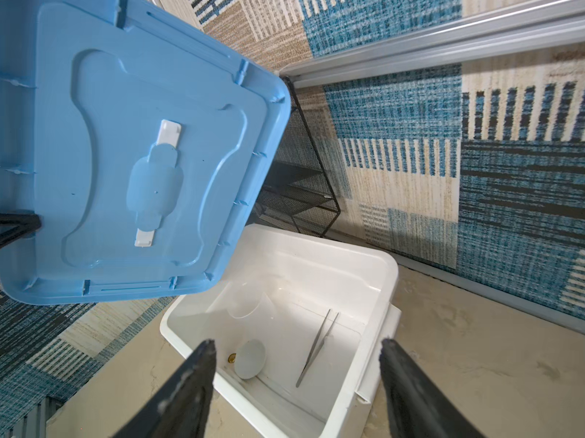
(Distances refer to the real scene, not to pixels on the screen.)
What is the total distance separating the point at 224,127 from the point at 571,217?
43.8 centimetres

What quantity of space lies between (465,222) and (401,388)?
415 mm

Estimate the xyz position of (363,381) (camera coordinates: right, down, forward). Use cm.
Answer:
(7.0, 14.7, 24.0)

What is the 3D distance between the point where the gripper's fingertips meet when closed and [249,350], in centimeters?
43.9

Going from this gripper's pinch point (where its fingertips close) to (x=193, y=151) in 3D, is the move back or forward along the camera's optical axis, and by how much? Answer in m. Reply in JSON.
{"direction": "forward", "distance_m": 0.194}

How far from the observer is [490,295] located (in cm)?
42.2

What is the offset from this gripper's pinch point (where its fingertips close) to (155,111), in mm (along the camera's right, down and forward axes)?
(-137, -150, 153)

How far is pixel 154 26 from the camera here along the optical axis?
0.208 meters

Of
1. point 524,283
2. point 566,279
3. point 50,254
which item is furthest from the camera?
point 524,283

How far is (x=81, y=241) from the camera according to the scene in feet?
0.943

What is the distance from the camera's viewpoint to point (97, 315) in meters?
0.671

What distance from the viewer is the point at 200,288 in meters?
0.413

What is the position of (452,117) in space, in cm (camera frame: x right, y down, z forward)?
(21.4, -12.7, 32.2)

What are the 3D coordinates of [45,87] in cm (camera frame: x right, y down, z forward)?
(-19.9, -10.0, 20.4)

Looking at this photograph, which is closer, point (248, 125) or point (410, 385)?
point (410, 385)

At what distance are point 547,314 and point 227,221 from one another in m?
0.511

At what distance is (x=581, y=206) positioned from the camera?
28.5 centimetres

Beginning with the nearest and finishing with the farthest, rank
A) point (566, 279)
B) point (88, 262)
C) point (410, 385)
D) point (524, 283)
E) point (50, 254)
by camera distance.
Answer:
point (410, 385) → point (50, 254) → point (88, 262) → point (566, 279) → point (524, 283)

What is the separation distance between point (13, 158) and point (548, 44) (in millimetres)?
457

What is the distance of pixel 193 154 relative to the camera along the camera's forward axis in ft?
0.955

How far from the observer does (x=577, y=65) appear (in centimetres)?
22.2

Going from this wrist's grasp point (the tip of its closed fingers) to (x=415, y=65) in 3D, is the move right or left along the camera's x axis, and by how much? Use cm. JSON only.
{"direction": "right", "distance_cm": 13.4}

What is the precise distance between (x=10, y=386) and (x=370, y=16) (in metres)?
1.003

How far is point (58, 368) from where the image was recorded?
64.2 centimetres

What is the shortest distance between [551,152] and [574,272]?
17.9cm

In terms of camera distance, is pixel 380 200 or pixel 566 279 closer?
pixel 566 279

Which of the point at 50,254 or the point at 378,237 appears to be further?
the point at 378,237
